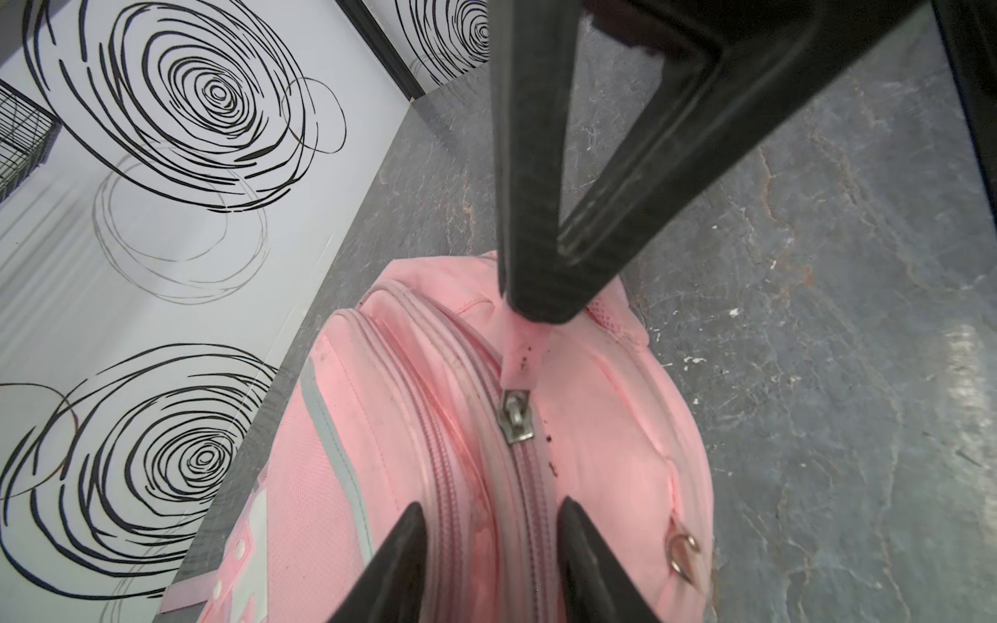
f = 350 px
1. If this photo were mirrored horizontally, which would appear on the left, the silver zipper slider @ (x=510, y=427) or the grey trim strip @ (x=340, y=463)?
the silver zipper slider
2. Is it false or true that the silver zipper slider @ (x=510, y=427) lies on the side of the grey trim strip @ (x=340, y=463) opposite the left?
true
